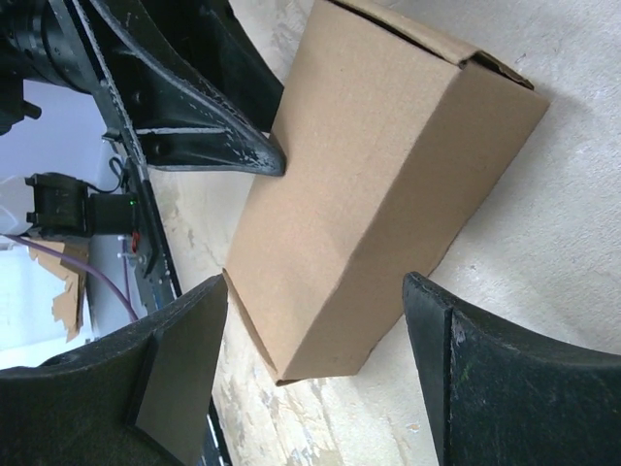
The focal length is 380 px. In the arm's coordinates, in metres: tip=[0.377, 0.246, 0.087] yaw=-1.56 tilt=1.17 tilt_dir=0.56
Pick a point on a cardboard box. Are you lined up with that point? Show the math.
Cardboard box: pixel (402, 123)
Where the gripper would land, going straight down: (373, 273)
Error right in the picture ≈ 0.030 m
Error up in the picture ≈ 0.057 m
Picture right, in the arm's axes = (cos(yaw), sin(yaw)) = (cos(-1.56), sin(-1.56)) = (0.011, -1.000)
Picture up, in the arm's axes = (-sin(yaw), cos(yaw)) = (1.000, 0.011)
Move = error right * picture right + error up * picture up = 0.030 * (0.011, -1.000) + 0.057 * (1.000, 0.011) = (0.057, -0.029) m
New position = tip + move = (0.377, 0.246) + (0.057, -0.029) = (0.434, 0.217) m
Length of the move = sqrt(0.057^2 + (-0.029)^2) = 0.064 m
Lined up (within 0.02 m)? 0.064 >= 0.02, so no
